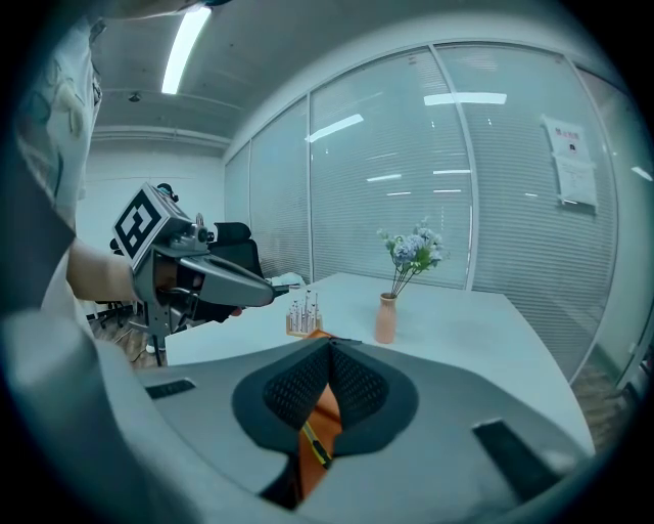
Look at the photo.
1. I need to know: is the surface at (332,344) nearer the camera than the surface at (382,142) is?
Yes
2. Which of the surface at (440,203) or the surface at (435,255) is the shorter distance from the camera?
The surface at (435,255)
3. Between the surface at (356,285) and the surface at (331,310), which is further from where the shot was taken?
The surface at (356,285)
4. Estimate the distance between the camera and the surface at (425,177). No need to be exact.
71 centimetres
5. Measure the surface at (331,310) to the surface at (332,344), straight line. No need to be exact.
50 centimetres
